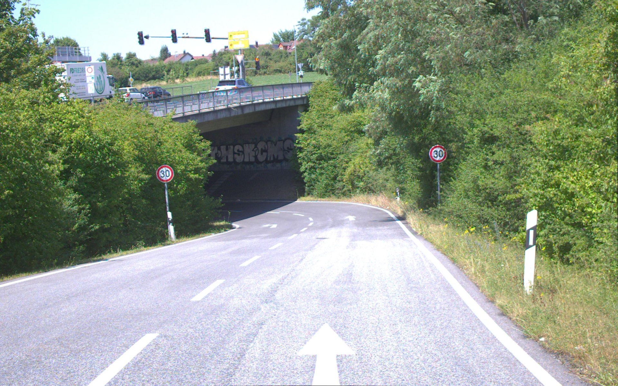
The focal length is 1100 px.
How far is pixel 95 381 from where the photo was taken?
8391mm

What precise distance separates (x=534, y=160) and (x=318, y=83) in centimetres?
5872

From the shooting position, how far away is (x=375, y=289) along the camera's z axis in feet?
48.8

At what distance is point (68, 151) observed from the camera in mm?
26735

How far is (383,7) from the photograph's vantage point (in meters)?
33.1

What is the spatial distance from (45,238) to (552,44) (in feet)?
42.1

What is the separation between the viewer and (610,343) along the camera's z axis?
387 inches

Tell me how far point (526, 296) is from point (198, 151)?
3291 cm

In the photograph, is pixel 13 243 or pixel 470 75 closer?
pixel 13 243

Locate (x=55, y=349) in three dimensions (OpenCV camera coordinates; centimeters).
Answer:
(-227, 144, 995)

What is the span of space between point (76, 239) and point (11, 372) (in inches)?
768

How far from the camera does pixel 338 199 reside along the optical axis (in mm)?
66186

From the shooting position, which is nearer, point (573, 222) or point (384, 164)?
point (573, 222)

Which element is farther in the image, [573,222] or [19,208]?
[19,208]

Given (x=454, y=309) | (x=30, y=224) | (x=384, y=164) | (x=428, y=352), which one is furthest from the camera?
(x=384, y=164)

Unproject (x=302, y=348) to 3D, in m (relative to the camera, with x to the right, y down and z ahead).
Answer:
(-0.04, 1.42, 9.88)

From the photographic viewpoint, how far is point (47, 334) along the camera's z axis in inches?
433

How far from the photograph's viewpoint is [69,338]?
1073 centimetres

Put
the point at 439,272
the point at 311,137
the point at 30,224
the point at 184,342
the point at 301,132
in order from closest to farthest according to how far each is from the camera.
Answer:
the point at 184,342
the point at 439,272
the point at 30,224
the point at 311,137
the point at 301,132

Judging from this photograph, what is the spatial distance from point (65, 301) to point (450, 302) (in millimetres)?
4894

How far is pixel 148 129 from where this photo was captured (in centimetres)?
3760

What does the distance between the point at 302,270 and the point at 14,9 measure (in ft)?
59.7

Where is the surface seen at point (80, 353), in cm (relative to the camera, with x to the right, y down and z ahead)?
(-200, 144, 972)
